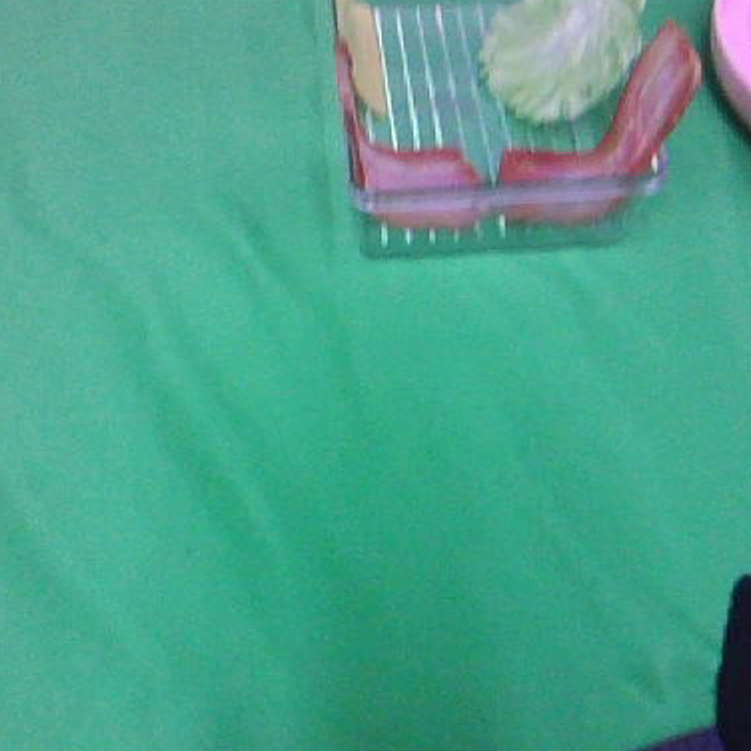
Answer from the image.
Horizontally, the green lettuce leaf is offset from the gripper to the right.
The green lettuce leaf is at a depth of 47.0 centimetres.
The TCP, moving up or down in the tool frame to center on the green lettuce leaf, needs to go 5.8 centimetres up.
